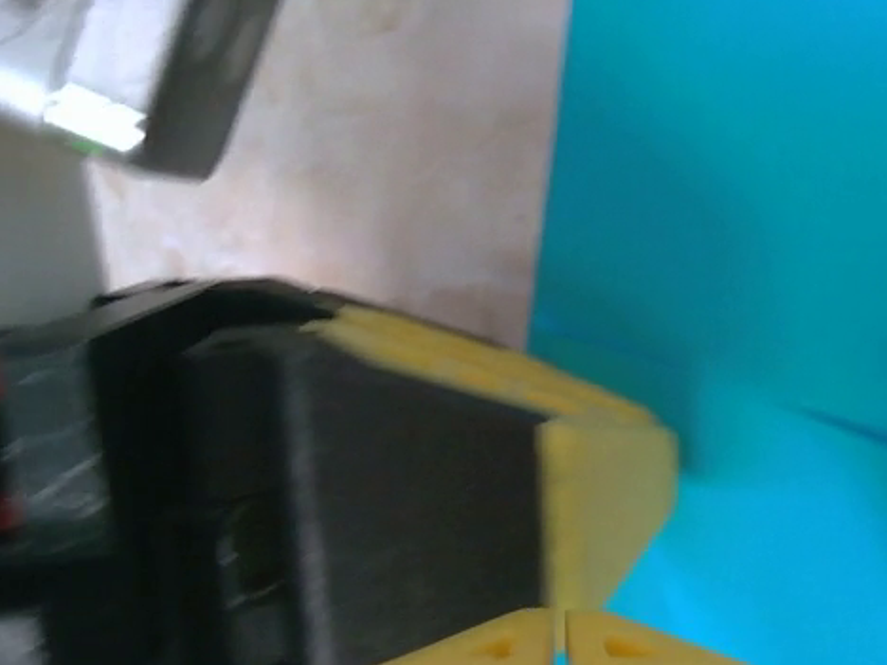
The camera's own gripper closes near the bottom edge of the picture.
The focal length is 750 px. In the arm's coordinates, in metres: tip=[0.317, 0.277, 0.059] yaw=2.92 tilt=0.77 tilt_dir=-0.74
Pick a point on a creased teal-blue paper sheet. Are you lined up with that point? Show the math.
Creased teal-blue paper sheet: pixel (857, 122)
Spot straight below the gripper: (744, 540)
Offset right in the picture ~ 0.018 m
Offset up in the picture ~ 0.070 m
Picture right, in the arm's axes = (cos(yaw), sin(yaw)) = (cos(2.92), sin(2.92)) = (-0.976, 0.220)
Picture up, in the arm's axes = (-sin(yaw), cos(yaw)) = (-0.220, -0.976)
Move = offset right * picture right + offset up * picture up = 0.018 * (-0.976, 0.220) + 0.070 * (-0.220, -0.976) = (-0.033, -0.064) m
Target = tip + move = (0.317, 0.277) + (-0.033, -0.064) = (0.284, 0.213) m
Length of the move = sqrt((-0.033)**2 + (-0.064)**2) = 0.072 m
Lined up (within 0.02 m)? 0.072 >= 0.02, so no
